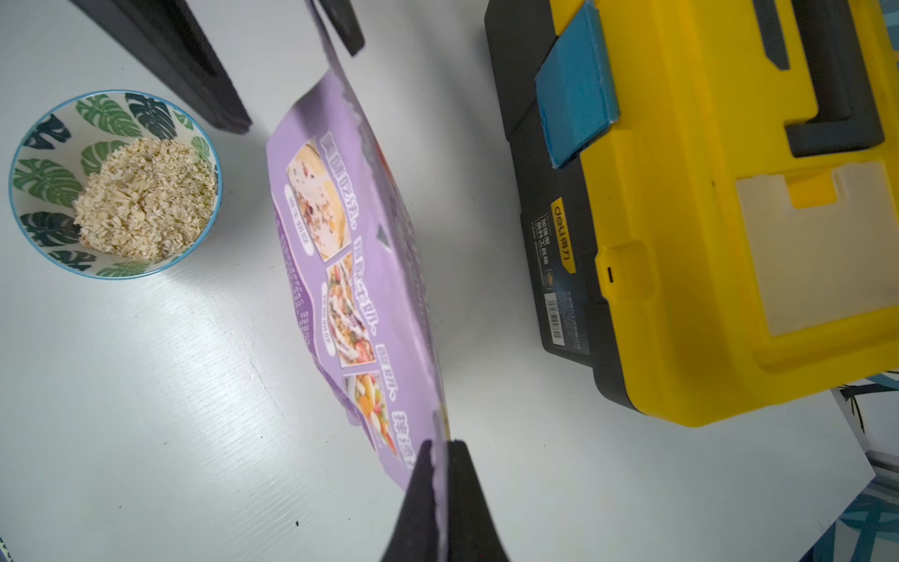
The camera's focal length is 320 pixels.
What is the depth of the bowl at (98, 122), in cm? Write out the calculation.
Actual size ≈ 12.3 cm
Edges: (115, 90), (115, 278)
Size in the image = 278 - 90 = 188 px
Distance = focal length × actual size / size in the image = 320 × 12.3 / 188 = 20.9 cm
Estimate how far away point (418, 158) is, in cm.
30.7
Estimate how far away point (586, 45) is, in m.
0.171
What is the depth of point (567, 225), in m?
0.236
